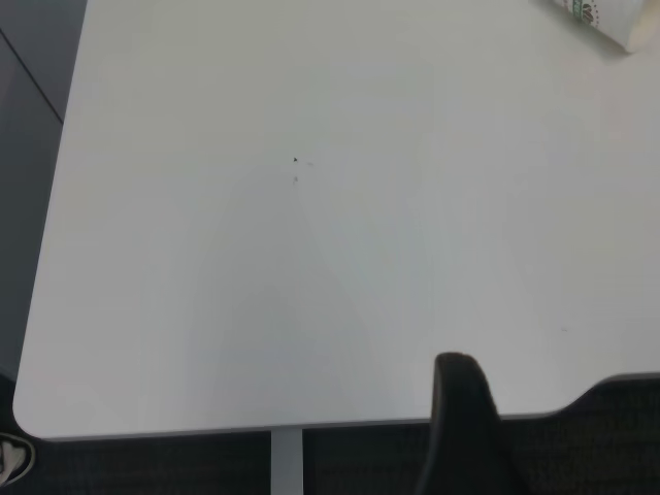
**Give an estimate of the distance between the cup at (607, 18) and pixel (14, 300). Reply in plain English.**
About 93.8 cm.

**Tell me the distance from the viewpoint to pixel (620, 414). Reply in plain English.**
Somewhere near 129.3 cm.

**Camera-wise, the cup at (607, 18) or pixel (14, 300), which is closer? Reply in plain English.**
Looks like the cup at (607, 18).

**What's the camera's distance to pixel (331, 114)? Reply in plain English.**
Somewhere near 61.1 cm.

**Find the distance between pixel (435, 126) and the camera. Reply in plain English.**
Depth: 59.9 cm.

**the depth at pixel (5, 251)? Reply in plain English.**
That's 100.6 cm.

